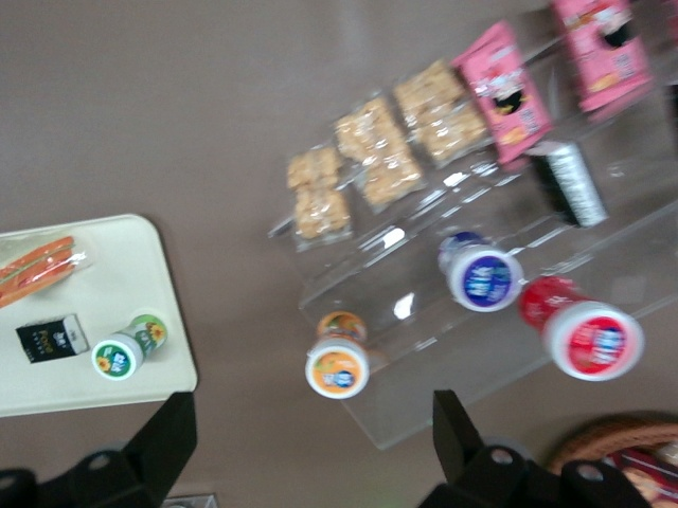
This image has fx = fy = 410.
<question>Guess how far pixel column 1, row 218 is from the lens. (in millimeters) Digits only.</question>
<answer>532</answer>
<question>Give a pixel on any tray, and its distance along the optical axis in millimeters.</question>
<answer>column 95, row 287, 547 millimeters</answer>
